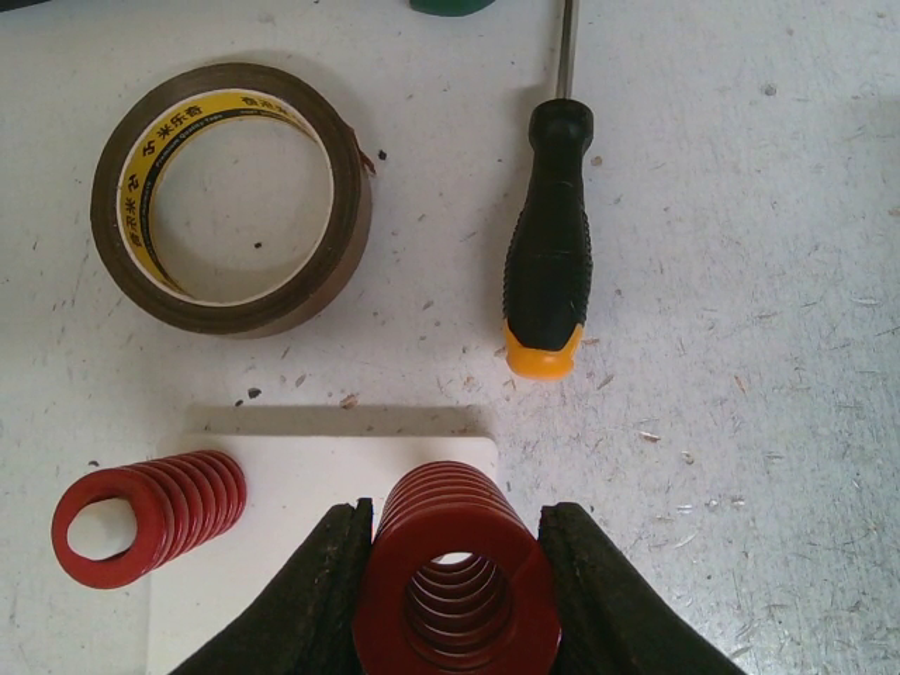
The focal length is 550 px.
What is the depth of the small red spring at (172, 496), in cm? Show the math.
Real size ≈ 5.8 cm
Opposite edges: (57, 554), (237, 465)
Size in pixels = √((237 - 57)² + (554 - 465)²) = 201 px
Depth = focal length · real size / size in pixels = 550 · 5.8 / 201 = 15.9 cm
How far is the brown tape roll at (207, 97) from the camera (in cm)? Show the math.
Real size ≈ 9.9 cm
Opposite edges: (231, 63), (231, 335)
Size in pixels = 335 - 63 = 272 px
Depth = focal length · real size / size in pixels = 550 · 9.9 / 272 = 20.0 cm
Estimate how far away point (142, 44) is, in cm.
22.1
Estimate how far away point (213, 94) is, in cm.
19.8
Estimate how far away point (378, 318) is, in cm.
20.6
